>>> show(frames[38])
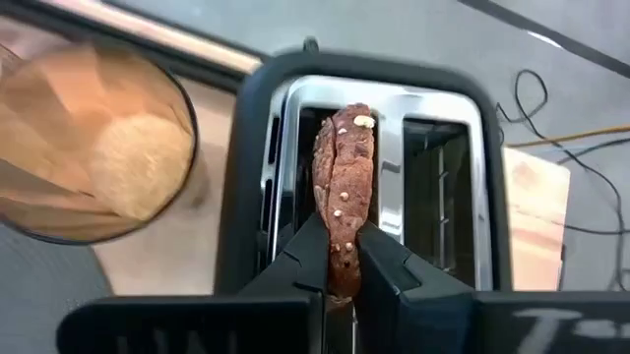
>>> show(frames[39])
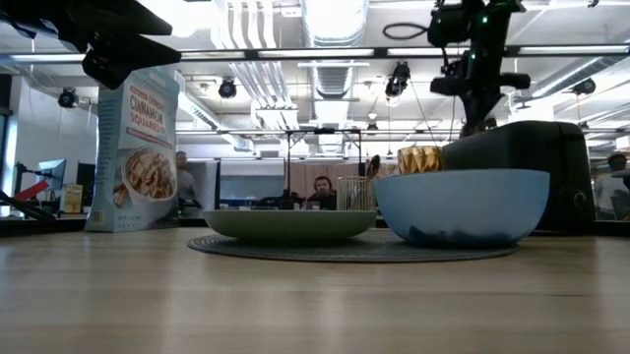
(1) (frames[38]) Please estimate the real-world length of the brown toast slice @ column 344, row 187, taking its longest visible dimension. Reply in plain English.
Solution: The actual length of the brown toast slice @ column 344, row 187 is close to 6.7 centimetres.
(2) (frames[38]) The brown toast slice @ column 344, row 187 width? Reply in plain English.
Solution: Width-wise, the brown toast slice @ column 344, row 187 comes in at 1.6 centimetres.
